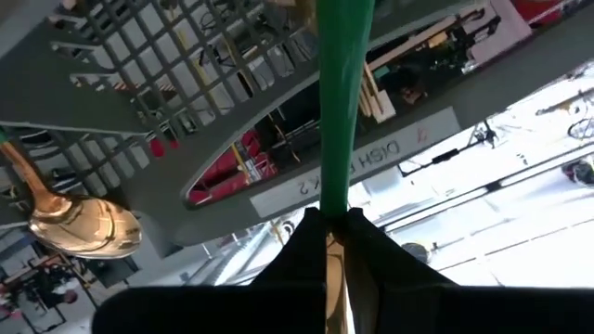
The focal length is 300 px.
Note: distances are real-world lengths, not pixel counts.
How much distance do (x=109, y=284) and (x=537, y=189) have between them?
4.732m

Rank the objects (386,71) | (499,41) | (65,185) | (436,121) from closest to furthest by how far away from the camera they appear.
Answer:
(436,121), (65,185), (386,71), (499,41)

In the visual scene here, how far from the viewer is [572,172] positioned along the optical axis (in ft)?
10.038

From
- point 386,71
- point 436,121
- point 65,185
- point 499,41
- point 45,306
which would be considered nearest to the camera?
point 436,121

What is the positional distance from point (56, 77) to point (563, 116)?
421.2cm

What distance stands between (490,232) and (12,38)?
145.00 inches

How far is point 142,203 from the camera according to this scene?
0.159m

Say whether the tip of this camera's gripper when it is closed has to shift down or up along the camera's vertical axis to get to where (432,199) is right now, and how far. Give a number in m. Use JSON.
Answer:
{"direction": "down", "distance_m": 0.311}

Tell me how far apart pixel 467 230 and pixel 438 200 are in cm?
41.2

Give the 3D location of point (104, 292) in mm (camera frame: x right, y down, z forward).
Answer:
(-2355, 1511, 3593)

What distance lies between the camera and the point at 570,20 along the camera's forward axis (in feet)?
0.362

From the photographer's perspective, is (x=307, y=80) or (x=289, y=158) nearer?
(x=307, y=80)

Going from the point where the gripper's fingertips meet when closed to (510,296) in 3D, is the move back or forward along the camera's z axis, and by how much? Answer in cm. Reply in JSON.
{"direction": "back", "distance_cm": 7.4}

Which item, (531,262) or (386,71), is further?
(531,262)

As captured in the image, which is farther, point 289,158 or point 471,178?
point 471,178

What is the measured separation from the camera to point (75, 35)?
12.9 cm

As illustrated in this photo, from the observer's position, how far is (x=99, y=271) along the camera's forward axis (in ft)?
10.836

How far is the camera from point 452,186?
312.7cm

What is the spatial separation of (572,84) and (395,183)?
213.0 cm

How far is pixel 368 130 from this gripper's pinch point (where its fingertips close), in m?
0.047

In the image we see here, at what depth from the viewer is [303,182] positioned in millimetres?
142

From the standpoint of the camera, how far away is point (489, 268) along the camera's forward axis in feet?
9.898

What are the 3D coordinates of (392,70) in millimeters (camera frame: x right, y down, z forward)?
(738, -767, 2358)

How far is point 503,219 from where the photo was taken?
3069 millimetres

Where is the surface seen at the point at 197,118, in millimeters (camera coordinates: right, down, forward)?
(-48, -24, 143)

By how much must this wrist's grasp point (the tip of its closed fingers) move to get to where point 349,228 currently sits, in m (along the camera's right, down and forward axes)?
(0.004, -0.001, -0.022)

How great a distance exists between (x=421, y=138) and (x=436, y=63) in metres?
2.834
